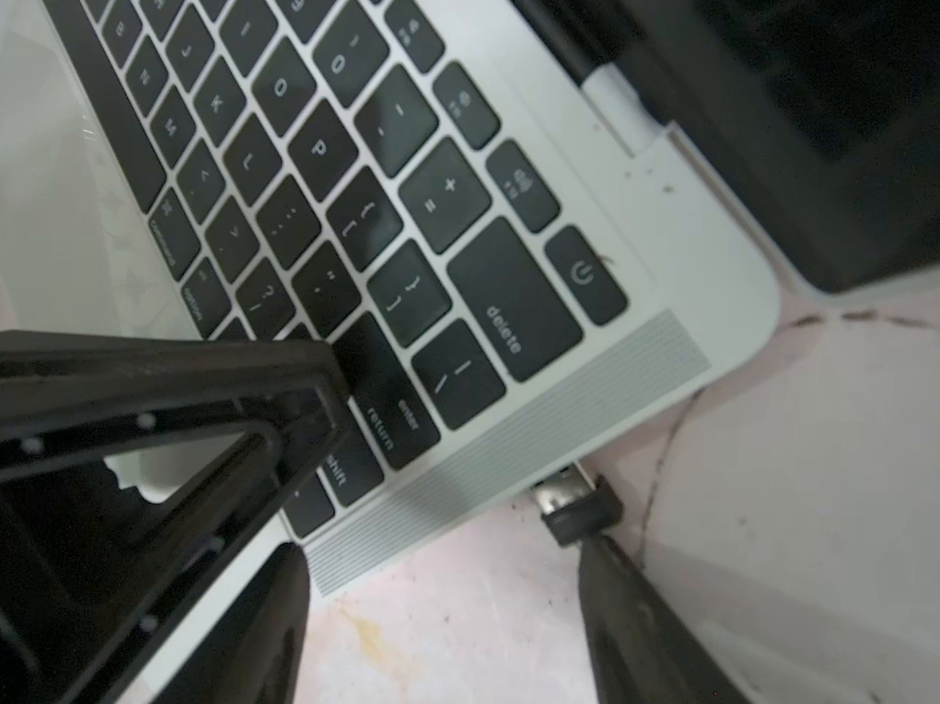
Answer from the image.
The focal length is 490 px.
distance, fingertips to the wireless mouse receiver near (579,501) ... 2.9 cm
